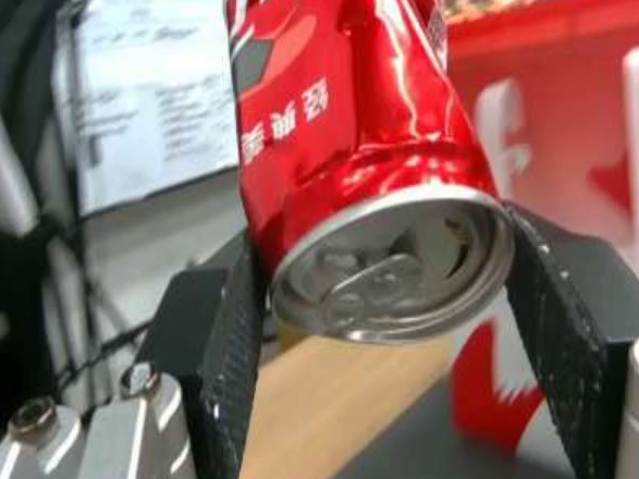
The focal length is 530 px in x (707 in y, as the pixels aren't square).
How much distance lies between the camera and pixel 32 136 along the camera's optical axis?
1054 millimetres

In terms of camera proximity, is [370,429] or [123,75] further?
[123,75]

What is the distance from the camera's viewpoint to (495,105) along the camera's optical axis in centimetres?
39.1

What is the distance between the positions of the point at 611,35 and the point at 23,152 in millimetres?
1038

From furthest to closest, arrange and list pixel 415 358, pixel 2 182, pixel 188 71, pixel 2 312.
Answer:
pixel 188 71 > pixel 2 312 > pixel 2 182 > pixel 415 358

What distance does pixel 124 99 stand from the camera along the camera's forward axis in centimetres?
237.8

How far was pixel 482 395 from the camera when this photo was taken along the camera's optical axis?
1.571 feet

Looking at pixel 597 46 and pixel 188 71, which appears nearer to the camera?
pixel 597 46

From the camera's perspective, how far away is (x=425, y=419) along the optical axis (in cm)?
55.0

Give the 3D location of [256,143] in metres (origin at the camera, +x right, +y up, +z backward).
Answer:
(-0.015, 0.017, -0.127)

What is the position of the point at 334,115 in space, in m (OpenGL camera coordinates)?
(0.003, 0.020, -0.115)

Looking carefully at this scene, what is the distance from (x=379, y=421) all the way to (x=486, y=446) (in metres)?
0.12

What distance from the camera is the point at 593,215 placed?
35.1 centimetres

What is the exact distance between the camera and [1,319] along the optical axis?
219.8 cm

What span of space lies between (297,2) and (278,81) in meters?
0.01

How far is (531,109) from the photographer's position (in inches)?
14.53

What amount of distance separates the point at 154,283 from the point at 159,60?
2.817 ft

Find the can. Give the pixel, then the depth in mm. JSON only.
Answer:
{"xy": [349, 86], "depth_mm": 114}
